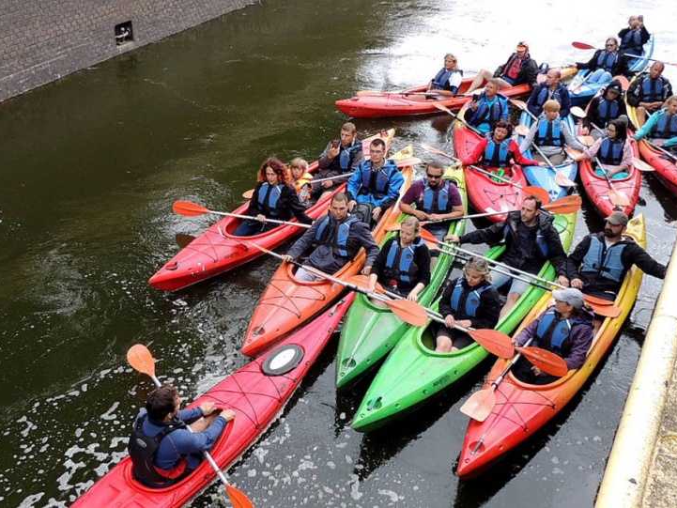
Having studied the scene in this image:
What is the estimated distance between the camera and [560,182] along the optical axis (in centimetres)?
877

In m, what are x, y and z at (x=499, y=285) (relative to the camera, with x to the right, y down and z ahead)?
(1.71, 0.34, 7.00)

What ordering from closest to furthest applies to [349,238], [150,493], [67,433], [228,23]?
[150,493] → [67,433] → [349,238] → [228,23]

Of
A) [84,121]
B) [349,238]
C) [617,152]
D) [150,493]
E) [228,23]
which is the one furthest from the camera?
[228,23]

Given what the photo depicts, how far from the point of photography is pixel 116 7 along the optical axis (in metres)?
14.3

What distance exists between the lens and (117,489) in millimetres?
4691

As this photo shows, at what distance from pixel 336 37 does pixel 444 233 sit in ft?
34.3

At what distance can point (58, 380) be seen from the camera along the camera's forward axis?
246 inches

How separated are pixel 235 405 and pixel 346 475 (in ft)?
3.61

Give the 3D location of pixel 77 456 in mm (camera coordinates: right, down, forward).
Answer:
(-2212, 1718, 5492)

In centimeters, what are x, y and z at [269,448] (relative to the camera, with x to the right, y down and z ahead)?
(-60, 168, 563)

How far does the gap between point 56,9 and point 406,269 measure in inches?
397

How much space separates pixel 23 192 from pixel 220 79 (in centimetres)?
568

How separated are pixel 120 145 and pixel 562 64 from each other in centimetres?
994

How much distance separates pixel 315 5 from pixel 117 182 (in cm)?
1137

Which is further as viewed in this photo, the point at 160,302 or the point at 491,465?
the point at 160,302

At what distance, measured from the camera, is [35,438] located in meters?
5.66

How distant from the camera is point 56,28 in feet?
42.2

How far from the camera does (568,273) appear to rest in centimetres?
669

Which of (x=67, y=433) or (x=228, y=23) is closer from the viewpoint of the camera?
(x=67, y=433)

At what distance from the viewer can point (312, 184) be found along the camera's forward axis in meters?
9.01

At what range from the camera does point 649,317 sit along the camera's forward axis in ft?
23.6

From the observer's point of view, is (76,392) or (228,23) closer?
(76,392)
